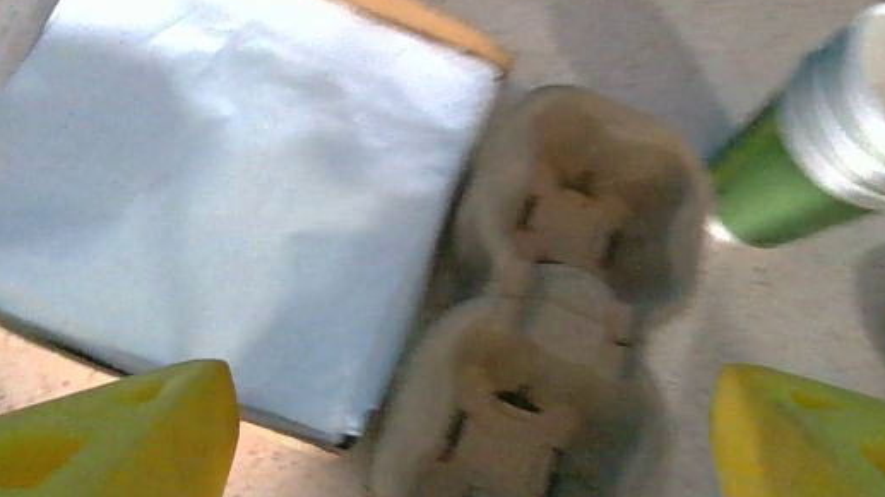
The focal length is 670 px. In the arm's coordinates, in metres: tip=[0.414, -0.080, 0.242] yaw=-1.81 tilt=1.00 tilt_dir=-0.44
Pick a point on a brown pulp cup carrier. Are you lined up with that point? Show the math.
Brown pulp cup carrier: at (540, 311)
Going straight down, the gripper lands at: (321, 475)
Offset right in the picture ≈ 0.073 m
Offset up in the picture ≈ 0.057 m
Picture right, in the arm's axes = (cos(yaw), sin(yaw)) = (cos(-1.81), sin(-1.81)) = (-0.237, -0.972)
Picture up, in the arm's axes = (-sin(yaw), cos(yaw)) = (0.972, -0.237)
Move = offset right * picture right + offset up * picture up = 0.073 * (-0.237, -0.972) + 0.057 * (0.972, -0.237) = (0.038, -0.084) m
Goal = tip + move = (0.414, -0.080) + (0.038, -0.084) = (0.452, -0.164) m
Length of the move = sqrt(0.038^2 + (-0.084)^2) = 0.092 m
Lined up (within 0.02 m)? 0.092 >= 0.02, so no
